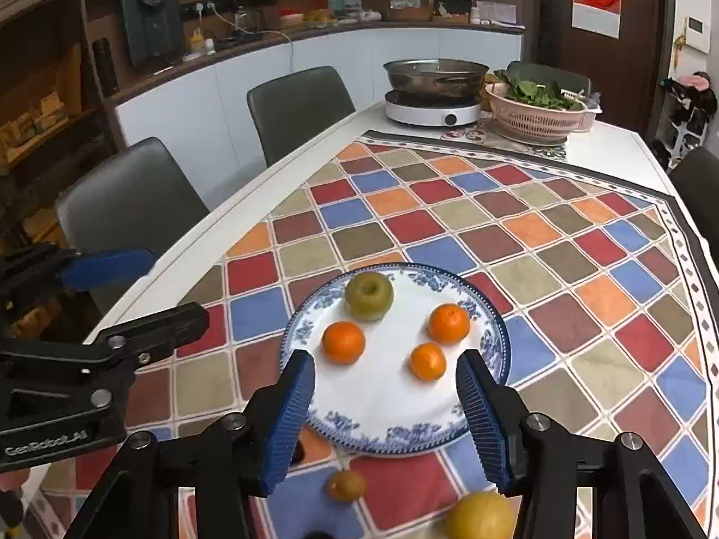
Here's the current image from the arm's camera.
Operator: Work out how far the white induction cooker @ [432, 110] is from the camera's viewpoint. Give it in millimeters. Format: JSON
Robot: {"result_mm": 692}
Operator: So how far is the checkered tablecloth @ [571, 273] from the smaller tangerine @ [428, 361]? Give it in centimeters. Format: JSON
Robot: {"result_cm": 23.2}
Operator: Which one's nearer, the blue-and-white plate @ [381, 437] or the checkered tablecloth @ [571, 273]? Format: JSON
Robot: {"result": "blue-and-white plate"}
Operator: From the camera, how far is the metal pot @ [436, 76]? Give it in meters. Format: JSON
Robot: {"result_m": 0.633}
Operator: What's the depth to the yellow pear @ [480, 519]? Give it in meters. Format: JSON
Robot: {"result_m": 0.162}
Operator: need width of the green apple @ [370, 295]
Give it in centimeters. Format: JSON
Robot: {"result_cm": 4.8}
